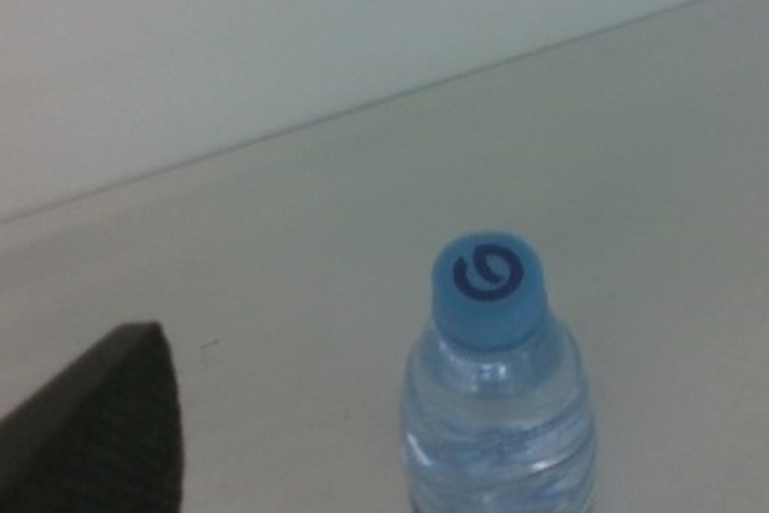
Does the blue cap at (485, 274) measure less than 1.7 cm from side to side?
no
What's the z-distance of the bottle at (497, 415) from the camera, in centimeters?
30.1 cm
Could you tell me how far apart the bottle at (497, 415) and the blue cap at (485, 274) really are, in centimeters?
4.1 cm
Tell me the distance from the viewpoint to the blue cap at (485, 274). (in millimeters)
297 mm
